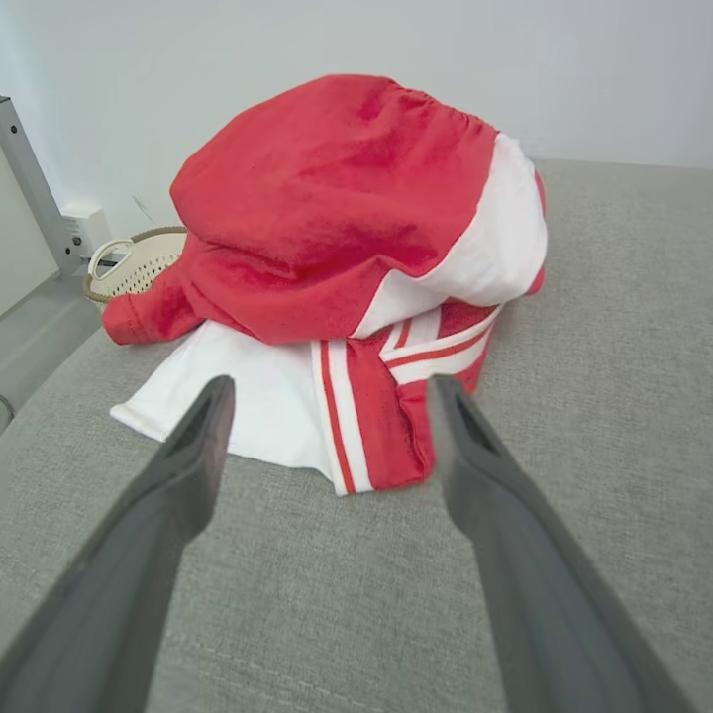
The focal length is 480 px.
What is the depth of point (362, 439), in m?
0.187
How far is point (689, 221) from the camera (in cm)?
28.4
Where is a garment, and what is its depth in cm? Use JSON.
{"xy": [357, 196], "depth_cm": 20.0}
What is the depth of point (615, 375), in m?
0.207
